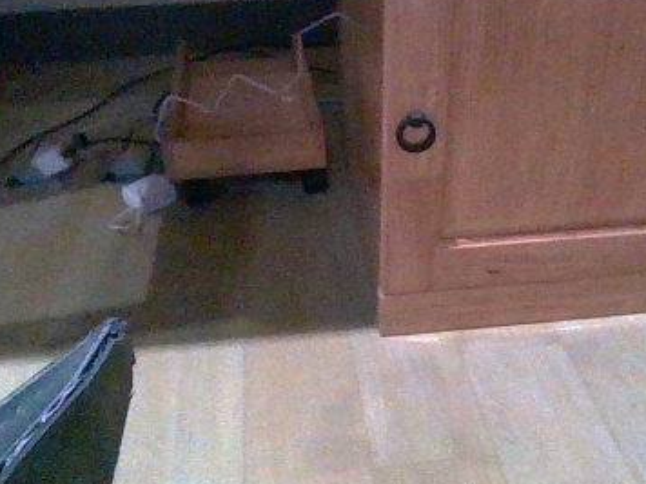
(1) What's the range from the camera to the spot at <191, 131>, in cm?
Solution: Close to 123.6 cm.
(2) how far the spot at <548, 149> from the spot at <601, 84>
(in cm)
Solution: Straight line: 8.8 cm.
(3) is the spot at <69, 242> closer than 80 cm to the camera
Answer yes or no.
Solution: No.
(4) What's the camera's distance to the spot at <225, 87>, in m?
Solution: I'd estimate 1.365 m.
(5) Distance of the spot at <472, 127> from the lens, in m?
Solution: It's about 0.751 m away.
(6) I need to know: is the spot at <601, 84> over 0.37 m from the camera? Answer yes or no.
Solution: Yes.
